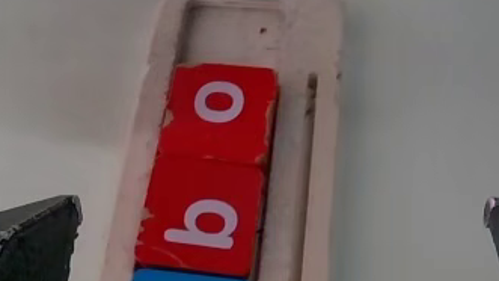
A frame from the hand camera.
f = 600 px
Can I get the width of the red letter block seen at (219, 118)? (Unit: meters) 0.030
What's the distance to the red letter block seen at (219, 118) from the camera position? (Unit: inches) 6.6
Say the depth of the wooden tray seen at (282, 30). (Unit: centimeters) 19.1
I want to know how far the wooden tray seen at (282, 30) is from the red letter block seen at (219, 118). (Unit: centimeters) 4.2
